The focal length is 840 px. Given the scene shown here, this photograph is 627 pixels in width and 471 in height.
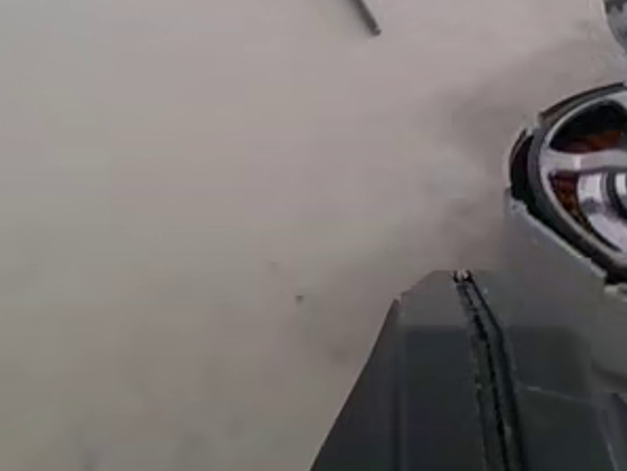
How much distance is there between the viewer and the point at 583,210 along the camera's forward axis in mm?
177

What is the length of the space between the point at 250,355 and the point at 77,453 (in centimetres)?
4.0

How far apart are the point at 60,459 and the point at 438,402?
0.12 meters

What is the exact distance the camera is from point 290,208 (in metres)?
0.23

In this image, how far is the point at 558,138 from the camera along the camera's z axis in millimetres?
196

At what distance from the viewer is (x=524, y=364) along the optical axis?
7.2 cm

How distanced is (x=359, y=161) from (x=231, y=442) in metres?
0.10

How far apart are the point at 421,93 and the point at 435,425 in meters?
0.22

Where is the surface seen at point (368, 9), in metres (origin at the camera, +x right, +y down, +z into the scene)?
(0.022, -0.091, 0.333)

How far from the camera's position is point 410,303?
0.272 feet

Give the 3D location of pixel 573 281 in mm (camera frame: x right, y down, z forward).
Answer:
(54, 10, 168)

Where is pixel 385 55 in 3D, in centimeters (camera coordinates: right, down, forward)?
(2.6, -6.5, 29.9)

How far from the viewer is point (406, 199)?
0.23m

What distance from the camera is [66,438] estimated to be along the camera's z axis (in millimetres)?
172

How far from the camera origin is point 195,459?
0.539 ft

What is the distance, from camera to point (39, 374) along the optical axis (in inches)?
7.39
